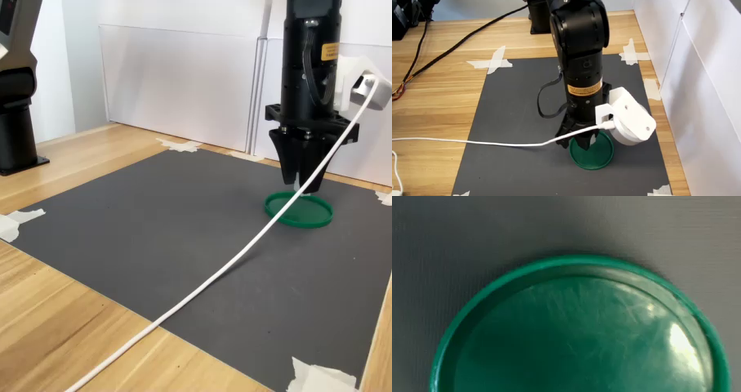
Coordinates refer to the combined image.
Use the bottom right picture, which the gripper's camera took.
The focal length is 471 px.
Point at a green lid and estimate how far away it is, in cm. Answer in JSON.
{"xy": [581, 300], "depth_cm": 13.6}
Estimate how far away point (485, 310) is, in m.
0.135
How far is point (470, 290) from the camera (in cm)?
13.5
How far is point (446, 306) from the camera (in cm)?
13.7
